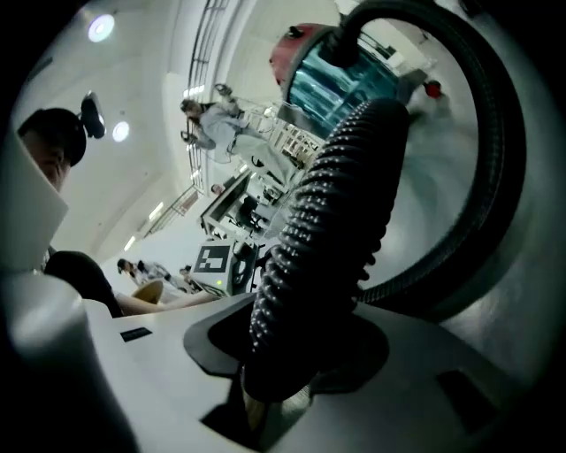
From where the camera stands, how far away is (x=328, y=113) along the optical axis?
303 millimetres

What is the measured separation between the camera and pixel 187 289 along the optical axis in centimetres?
173.9

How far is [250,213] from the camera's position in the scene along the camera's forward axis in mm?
2635
